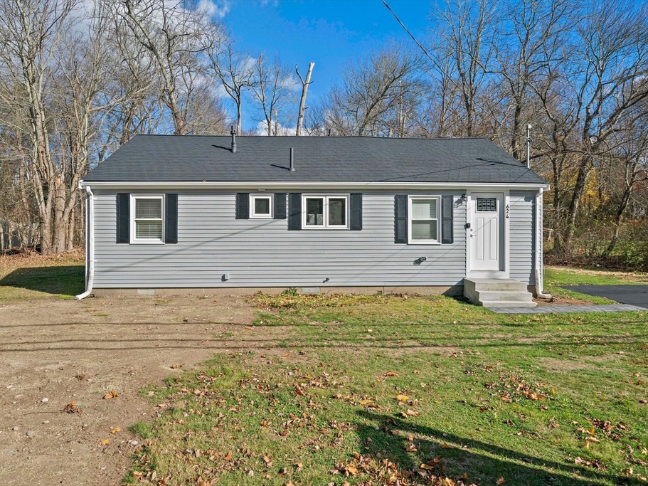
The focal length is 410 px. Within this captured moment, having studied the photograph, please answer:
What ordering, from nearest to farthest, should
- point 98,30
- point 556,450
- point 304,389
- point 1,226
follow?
point 556,450 < point 304,389 < point 1,226 < point 98,30

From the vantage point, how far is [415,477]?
2836mm

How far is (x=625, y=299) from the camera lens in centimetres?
999

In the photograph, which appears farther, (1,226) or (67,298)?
(1,226)

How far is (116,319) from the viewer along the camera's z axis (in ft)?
25.0

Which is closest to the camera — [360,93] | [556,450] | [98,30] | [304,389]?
[556,450]

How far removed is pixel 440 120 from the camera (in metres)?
25.2

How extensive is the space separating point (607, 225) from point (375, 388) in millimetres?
17897

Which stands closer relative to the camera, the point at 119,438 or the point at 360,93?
the point at 119,438

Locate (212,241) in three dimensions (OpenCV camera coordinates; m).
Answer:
(-2.84, -0.04, 10.46)

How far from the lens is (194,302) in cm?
946

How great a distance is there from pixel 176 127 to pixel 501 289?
20024 millimetres

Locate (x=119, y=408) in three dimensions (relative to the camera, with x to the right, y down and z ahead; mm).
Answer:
(-1940, 1574, 3890)

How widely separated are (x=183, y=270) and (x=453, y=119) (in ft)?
66.3

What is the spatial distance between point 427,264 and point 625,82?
628 inches

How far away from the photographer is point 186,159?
1130 cm

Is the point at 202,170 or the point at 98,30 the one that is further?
the point at 98,30

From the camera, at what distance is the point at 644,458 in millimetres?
3118

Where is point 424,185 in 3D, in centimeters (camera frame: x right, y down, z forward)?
(255, -147, 1055)

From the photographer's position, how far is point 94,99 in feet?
73.3

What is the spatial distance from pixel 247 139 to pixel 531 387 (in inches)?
413

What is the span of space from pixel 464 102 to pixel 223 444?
83.2 feet

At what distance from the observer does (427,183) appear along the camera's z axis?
10.5 meters
